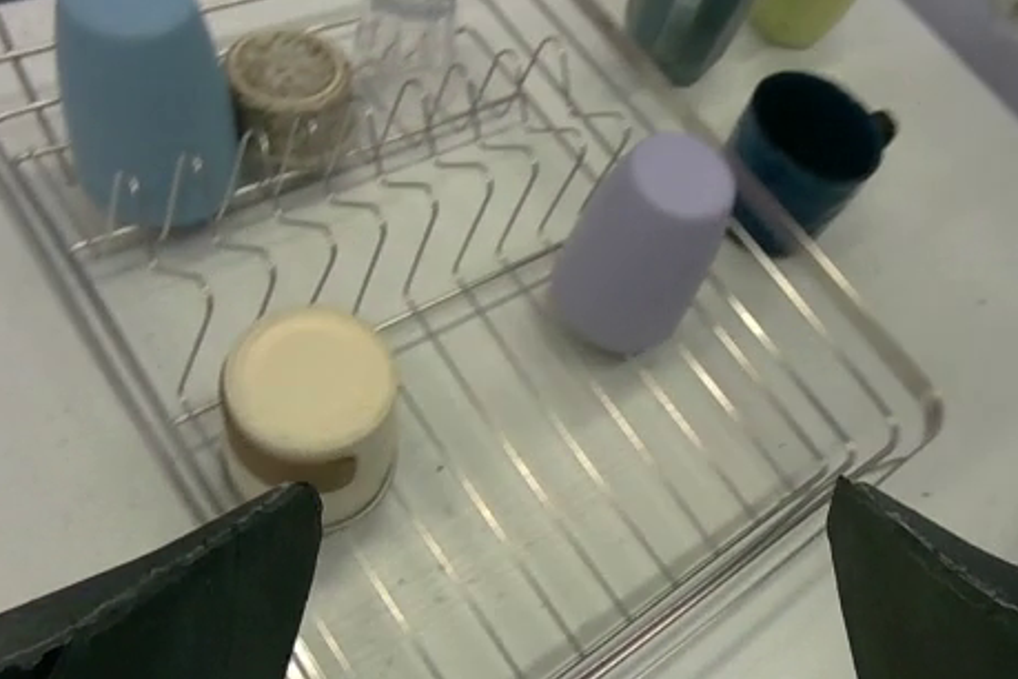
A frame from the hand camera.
Question: If the light blue cup at pixel (145, 92) and the lavender cup at pixel (637, 254) exchange spots in this image, where does the light blue cup at pixel (145, 92) sit relative to the lavender cup at pixel (637, 254), right or left?
Answer: Right

Question: If the light blue cup at pixel (145, 92) is going to bump into the dark blue mug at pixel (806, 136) by moving sideways, it has to move which way in the picture, left or right?
Answer: Right

Question: Which of the dark blue mug or the light blue cup at pixel (145, 92) could the wrist camera touch with a longer straight move?
Answer: The dark blue mug

Question: Seen through the back of a slide of this image, which side holds the dark blue mug, left or right?
Answer: Left

